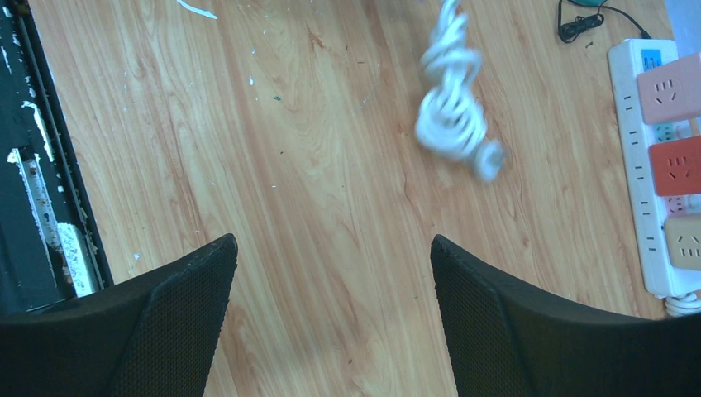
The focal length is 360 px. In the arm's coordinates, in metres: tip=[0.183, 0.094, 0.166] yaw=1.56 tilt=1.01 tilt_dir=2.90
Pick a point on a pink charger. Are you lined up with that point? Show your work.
Pink charger: pixel (670, 83)
Spot straight below the gripper: (275, 237)
Gap right in the image: about 0.404 m
Gap up in the image: about 0.163 m
Image right, in the arm's axes = (cos(yaw), sin(yaw)) = (cos(1.56), sin(1.56)) = (0.011, 1.000)
Image up, in the arm's axes = (-sin(yaw), cos(yaw)) = (-1.000, 0.011)
Move = gap right * image right + gap up * image up = 0.404 * (0.011, 1.000) + 0.163 * (-1.000, 0.011) = (-0.159, 0.406) m
Goal = tip + move = (0.183, 0.094) + (-0.159, 0.406) = (0.024, 0.500) m
Length of the move = sqrt((-0.159)^2 + 0.406^2) = 0.436 m
Lined up (within 0.02 m)? 0.436 >= 0.02, so no
